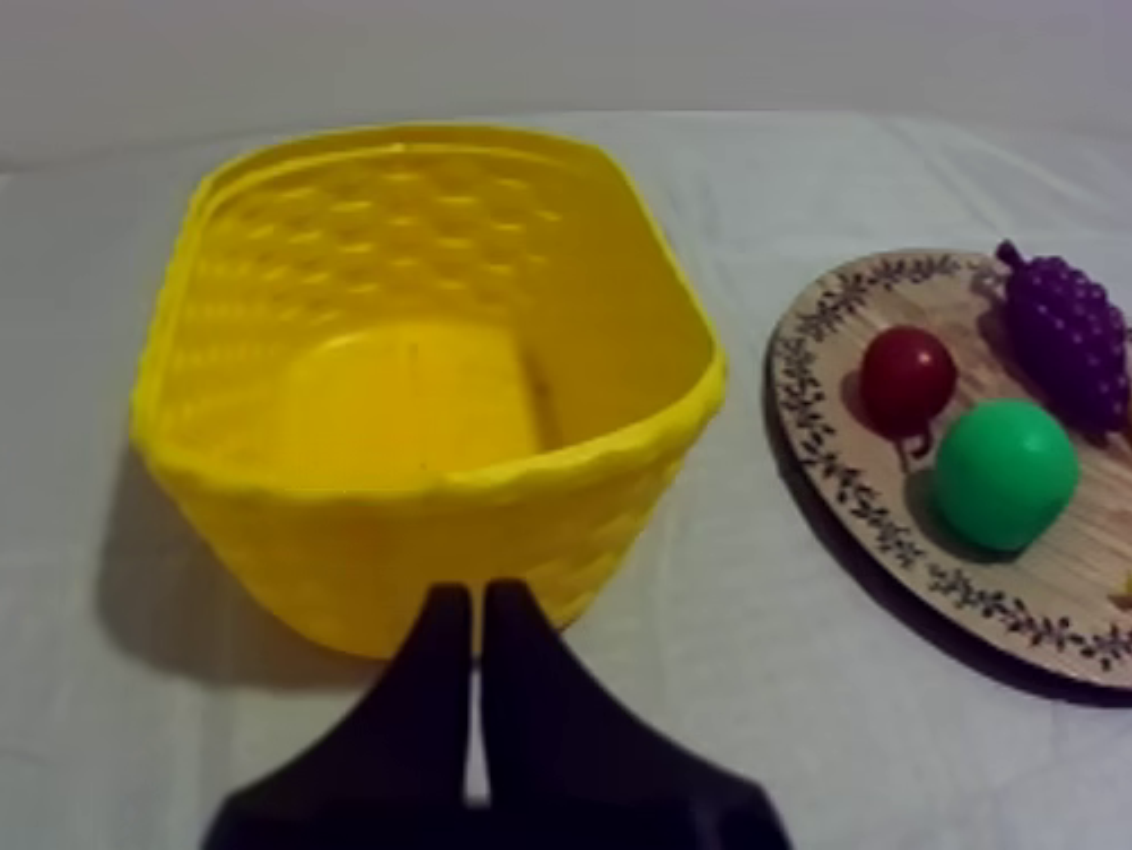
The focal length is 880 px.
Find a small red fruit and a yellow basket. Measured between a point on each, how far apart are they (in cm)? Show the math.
Small red fruit: pixel (904, 365), depth ~ 37.7 cm
Yellow basket: pixel (430, 389), depth ~ 42.9 cm
Offset in the image plane ~ 22.7 cm
Depth offset = 42.9 - 37.7 = 5.2 cm
Distance = sqrt(offset in the image plane**2 + depth offset**2) = sqrt(22.7**2 + 5.2**2) = 23.3 cm
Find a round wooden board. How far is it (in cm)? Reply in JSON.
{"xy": [1042, 602], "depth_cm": 31.4}
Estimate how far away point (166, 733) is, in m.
0.297
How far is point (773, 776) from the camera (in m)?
0.280
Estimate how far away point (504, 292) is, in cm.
44.9
